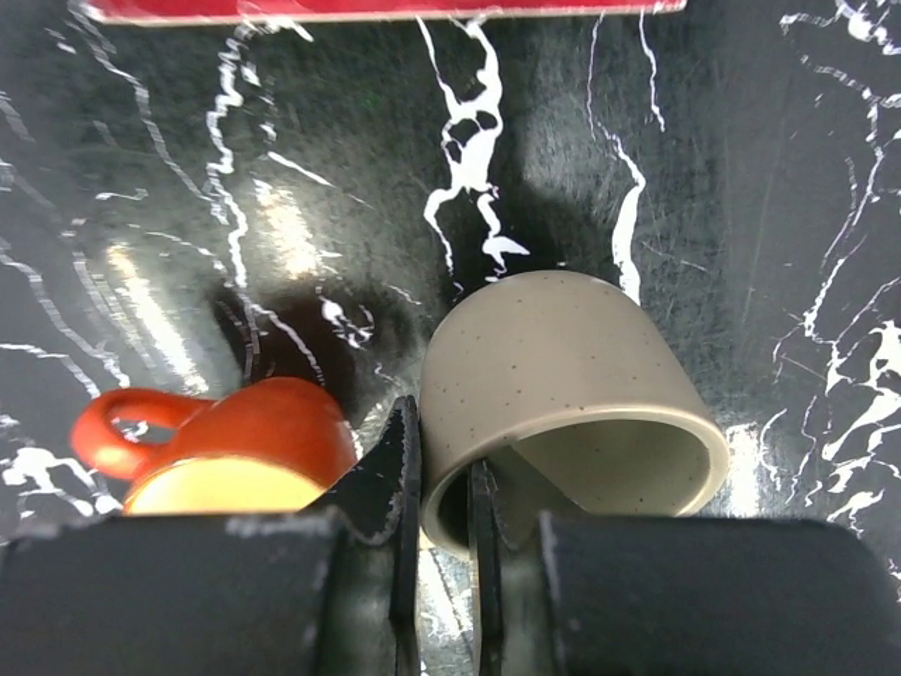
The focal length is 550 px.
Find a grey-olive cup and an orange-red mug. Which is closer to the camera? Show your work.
Grey-olive cup: at (563, 387), depth: about 9.9 cm
Orange-red mug: at (232, 444), depth: about 13.8 cm
Comparison: 9.9 < 13.8
Closer to the camera: grey-olive cup
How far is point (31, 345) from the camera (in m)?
0.181
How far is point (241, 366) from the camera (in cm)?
18.5
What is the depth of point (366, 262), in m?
0.168
